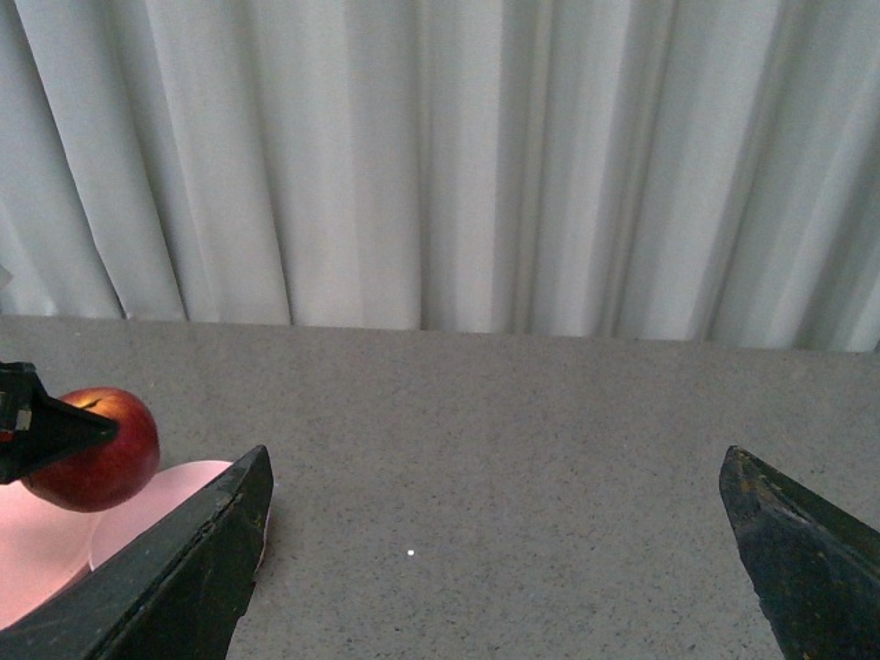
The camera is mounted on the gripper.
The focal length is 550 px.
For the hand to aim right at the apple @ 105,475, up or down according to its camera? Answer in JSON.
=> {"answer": "down"}
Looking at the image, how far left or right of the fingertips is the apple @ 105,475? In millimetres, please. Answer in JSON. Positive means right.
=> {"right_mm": -212}
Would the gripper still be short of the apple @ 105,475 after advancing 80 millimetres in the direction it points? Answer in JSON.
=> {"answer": true}
